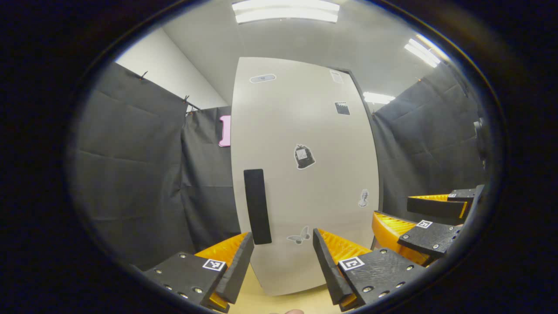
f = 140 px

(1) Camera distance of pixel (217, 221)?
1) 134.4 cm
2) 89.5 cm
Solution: 2)
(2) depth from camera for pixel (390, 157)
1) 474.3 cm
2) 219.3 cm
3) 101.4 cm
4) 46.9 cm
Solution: 3)
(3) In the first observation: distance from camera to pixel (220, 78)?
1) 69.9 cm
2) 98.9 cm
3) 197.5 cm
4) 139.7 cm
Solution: 3)
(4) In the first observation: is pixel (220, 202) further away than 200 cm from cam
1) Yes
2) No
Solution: 2)
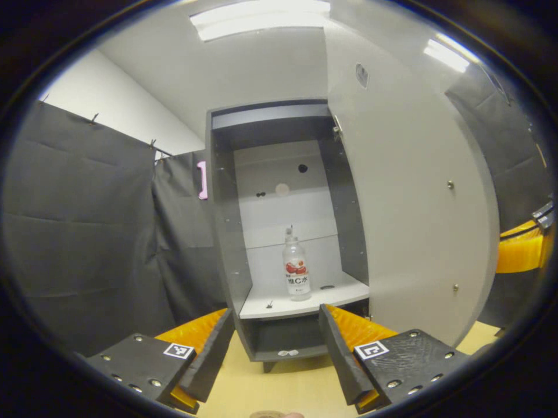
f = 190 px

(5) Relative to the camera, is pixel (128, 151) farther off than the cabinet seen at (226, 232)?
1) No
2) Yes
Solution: 2)
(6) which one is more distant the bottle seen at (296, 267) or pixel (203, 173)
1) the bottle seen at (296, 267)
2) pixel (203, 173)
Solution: 2)
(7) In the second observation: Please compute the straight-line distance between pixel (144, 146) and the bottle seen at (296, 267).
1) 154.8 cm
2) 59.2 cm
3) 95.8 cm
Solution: 1)
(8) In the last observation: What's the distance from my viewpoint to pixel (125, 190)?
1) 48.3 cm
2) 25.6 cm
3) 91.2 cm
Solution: 3)
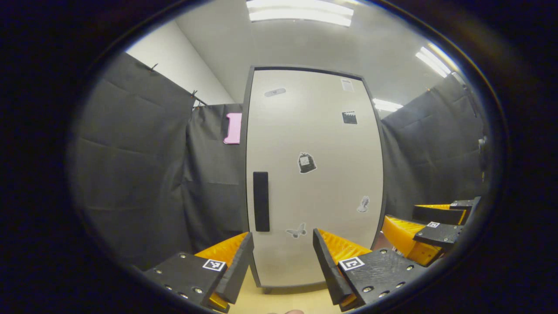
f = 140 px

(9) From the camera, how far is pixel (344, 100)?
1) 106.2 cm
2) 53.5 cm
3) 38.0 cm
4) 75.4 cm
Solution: 3)
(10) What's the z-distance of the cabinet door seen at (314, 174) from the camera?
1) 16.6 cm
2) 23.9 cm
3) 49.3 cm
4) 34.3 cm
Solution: 4)
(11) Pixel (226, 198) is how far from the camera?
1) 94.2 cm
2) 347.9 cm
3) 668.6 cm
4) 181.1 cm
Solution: 1)
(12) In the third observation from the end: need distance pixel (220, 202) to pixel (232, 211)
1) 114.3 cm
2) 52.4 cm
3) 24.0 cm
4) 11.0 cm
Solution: 4)
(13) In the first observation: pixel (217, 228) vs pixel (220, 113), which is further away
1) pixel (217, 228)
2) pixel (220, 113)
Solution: 2)
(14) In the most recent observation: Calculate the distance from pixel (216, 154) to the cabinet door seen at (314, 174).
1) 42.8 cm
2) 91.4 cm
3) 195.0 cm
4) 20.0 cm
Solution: 2)
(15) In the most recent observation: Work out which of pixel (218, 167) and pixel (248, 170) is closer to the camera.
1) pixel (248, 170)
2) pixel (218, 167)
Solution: 1)
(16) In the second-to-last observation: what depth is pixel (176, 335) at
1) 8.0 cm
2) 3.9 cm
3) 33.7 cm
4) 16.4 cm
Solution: 1)
